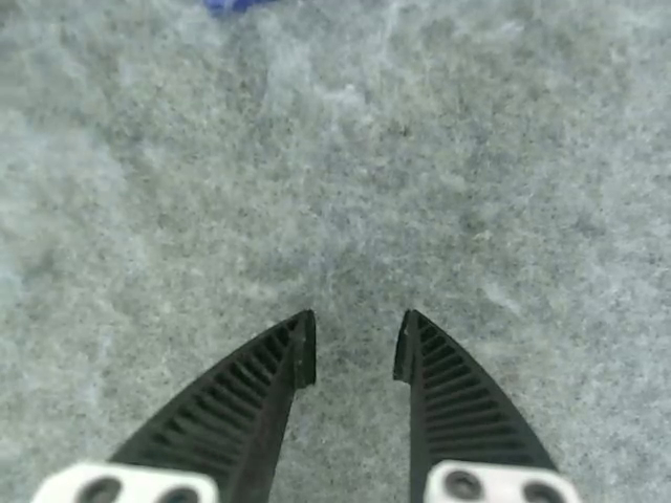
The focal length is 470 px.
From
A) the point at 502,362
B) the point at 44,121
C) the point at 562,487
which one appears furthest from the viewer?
the point at 502,362

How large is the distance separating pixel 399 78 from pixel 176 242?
0.08m

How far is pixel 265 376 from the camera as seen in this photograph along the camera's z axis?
10.3 centimetres

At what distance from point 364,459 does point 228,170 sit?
0.294 ft

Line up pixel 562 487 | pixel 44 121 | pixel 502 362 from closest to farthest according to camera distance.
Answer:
1. pixel 562 487
2. pixel 44 121
3. pixel 502 362

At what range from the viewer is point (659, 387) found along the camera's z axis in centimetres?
15.0

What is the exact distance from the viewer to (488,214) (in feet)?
0.46

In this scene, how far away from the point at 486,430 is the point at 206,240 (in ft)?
0.27

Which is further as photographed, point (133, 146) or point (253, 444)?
point (133, 146)

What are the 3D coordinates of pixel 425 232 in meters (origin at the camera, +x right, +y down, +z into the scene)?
(0.027, -0.004, 0.137)

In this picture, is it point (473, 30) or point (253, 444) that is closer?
point (253, 444)

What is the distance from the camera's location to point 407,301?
0.14 metres

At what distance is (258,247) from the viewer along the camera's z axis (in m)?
0.13

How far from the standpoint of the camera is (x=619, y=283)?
147mm

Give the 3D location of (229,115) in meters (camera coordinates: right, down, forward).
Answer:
(-0.027, -0.035, 0.127)

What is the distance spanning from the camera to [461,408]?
0.09 m

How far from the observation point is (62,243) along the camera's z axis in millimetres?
122

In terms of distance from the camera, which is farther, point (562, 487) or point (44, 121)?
point (44, 121)

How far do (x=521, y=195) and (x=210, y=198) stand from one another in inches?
3.53

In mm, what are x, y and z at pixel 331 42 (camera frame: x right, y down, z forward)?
(0, -55, 130)

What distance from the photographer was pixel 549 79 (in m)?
0.14

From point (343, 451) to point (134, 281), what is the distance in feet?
0.24

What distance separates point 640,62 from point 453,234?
7.8 cm
